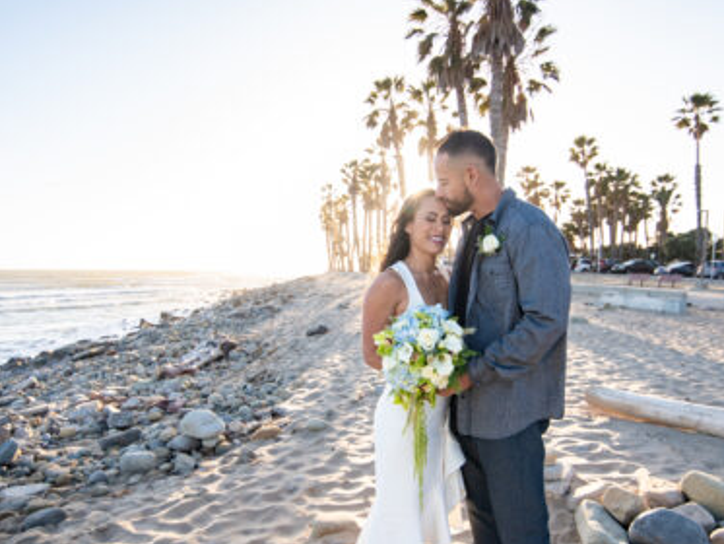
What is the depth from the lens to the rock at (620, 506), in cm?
345.5
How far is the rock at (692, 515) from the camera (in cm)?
327.9
